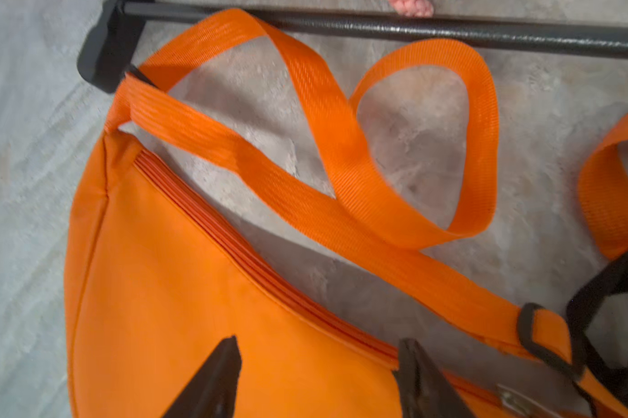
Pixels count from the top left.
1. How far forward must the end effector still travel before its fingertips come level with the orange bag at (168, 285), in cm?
8.4 cm.
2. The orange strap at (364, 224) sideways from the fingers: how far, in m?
Looks like 0.020 m right.
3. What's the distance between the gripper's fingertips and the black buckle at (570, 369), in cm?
That's about 8.6 cm.
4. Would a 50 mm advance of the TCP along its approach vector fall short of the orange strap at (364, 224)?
Yes.
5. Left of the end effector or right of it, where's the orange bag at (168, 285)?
The answer is left.
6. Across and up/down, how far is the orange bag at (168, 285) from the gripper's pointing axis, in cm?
Shift 10.0 cm left and 5.4 cm down.
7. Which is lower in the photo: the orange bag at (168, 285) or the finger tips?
The finger tips are lower in the photo.
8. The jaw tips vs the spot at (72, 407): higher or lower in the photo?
In the photo, the jaw tips appear higher than the spot at (72, 407).
